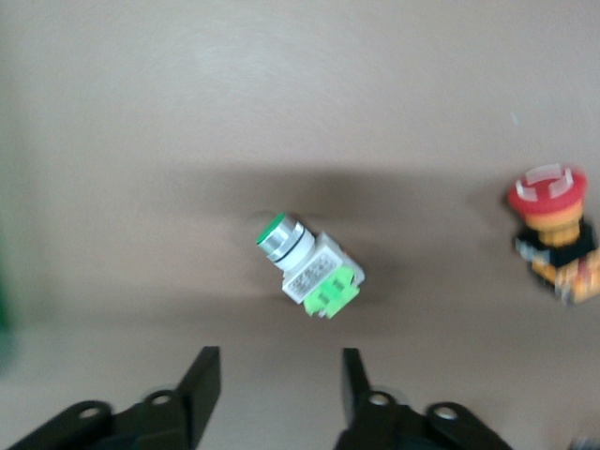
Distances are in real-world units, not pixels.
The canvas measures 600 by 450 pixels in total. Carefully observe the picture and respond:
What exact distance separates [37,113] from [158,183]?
76 mm

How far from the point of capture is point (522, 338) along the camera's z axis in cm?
25.5

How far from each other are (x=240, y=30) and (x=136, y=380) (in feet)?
0.782

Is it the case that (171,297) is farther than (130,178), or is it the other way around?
(171,297)

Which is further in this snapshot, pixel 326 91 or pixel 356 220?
pixel 356 220

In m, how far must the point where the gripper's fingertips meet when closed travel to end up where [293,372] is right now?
0.101

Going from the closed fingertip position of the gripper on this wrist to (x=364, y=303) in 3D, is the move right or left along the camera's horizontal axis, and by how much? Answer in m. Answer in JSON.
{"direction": "right", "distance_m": 0.051}

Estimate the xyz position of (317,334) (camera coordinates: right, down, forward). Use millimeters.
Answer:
(10, 72, 249)

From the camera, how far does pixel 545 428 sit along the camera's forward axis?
27.8 centimetres

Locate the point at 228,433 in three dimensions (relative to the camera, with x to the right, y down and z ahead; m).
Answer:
(-0.056, 0.154, 0.271)

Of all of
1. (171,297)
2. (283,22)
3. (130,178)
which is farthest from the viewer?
(171,297)

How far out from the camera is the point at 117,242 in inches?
8.94

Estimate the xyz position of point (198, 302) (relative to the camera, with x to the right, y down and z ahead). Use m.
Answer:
(-0.069, 0.048, 0.240)

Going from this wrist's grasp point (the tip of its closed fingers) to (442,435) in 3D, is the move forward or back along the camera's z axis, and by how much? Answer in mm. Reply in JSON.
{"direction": "back", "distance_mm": 67}

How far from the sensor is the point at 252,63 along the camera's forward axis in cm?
20.0

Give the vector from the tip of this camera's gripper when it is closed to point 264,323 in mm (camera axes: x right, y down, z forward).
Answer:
(-15, 2, 82)

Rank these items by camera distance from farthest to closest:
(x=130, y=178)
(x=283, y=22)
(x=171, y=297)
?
(x=171, y=297)
(x=130, y=178)
(x=283, y=22)

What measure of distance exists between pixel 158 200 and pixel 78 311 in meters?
0.098

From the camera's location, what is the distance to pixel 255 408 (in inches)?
10.44

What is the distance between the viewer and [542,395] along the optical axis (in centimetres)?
26.9

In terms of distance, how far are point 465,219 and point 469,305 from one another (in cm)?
6.1

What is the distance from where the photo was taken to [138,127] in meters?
0.208

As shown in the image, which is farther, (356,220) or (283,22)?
(356,220)

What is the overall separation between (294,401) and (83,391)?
5.96 inches

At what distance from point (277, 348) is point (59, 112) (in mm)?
197

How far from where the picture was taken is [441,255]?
235 millimetres

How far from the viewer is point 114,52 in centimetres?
19.6
